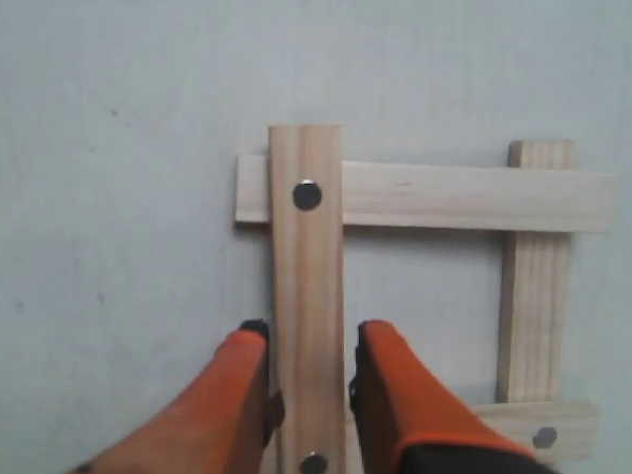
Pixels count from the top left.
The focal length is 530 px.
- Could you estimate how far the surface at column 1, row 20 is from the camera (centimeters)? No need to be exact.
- Approx. 12 cm.
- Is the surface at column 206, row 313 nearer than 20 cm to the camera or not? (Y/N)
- Y.
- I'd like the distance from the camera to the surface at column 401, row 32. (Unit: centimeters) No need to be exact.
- Approx. 14 cm.
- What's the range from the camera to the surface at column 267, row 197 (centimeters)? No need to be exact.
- Approx. 13 cm.
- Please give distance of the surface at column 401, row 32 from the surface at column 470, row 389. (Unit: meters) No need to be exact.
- Approx. 0.11 m.
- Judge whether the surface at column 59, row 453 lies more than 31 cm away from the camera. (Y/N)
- N.
